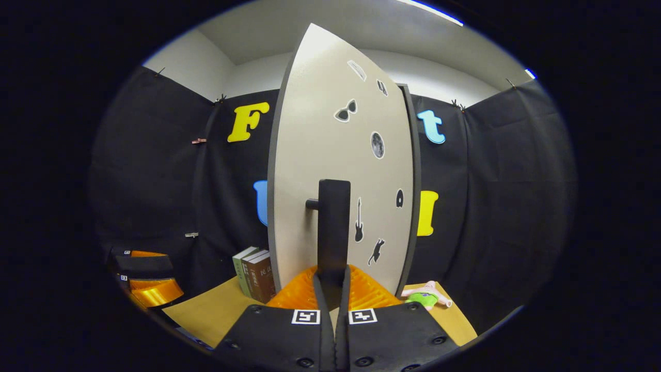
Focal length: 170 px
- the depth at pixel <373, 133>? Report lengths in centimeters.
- 23.2cm
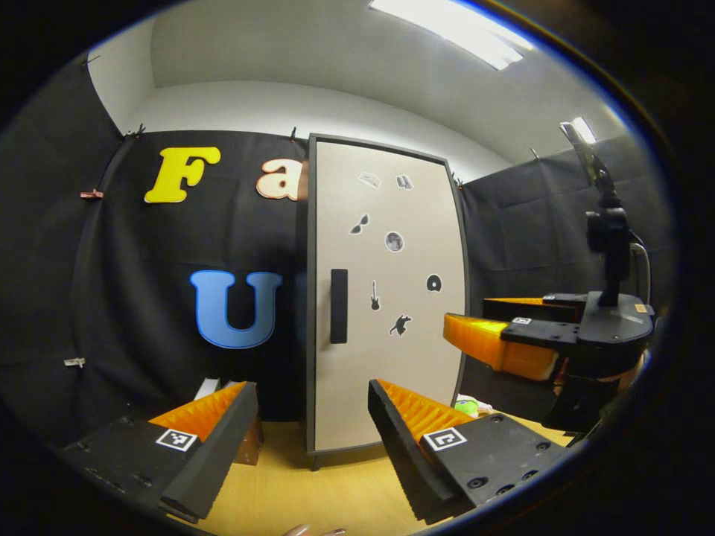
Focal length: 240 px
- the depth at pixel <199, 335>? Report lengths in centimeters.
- 65.5cm
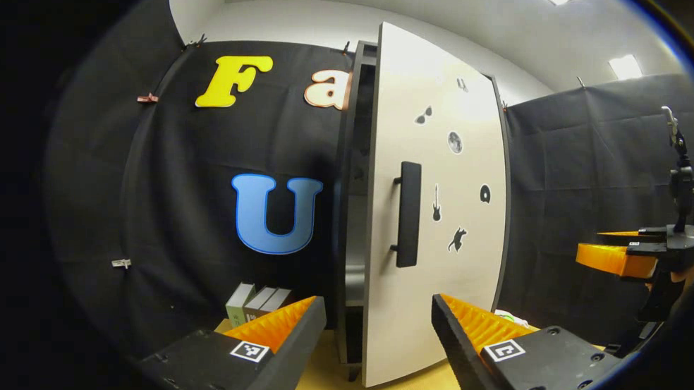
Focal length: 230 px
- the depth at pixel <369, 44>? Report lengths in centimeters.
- 43.3cm
